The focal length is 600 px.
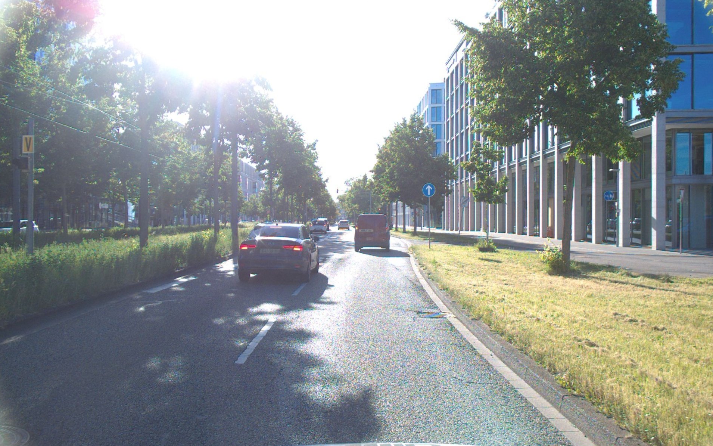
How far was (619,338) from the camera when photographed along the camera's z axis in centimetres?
674

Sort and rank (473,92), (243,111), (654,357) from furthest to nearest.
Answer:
(243,111), (473,92), (654,357)

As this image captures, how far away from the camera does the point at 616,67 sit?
14.7m

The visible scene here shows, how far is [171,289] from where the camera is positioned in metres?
12.7

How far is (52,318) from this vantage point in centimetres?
862

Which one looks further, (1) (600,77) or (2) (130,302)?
(1) (600,77)

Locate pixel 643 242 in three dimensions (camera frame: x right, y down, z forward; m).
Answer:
(18.76, 1.22, 39.32)

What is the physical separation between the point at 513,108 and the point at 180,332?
12020 mm

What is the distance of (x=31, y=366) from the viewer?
6.17 meters

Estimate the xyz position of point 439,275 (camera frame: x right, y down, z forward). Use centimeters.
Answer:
(205, 123, 1478)

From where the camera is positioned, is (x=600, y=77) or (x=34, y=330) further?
(x=600, y=77)

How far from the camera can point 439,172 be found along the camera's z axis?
54483mm

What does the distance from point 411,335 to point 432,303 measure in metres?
3.43

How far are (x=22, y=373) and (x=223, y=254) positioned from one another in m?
15.8

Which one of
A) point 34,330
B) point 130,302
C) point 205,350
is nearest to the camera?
point 205,350

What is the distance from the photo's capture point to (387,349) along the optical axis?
23.8 ft

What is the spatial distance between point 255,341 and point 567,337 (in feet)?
12.2

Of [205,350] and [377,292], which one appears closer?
[205,350]

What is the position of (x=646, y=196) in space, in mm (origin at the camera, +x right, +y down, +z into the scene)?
(20216, -1747, 41867)

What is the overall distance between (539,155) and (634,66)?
134ft

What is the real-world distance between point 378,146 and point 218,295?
2207 inches

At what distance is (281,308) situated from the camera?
413 inches

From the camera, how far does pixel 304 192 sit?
252 ft
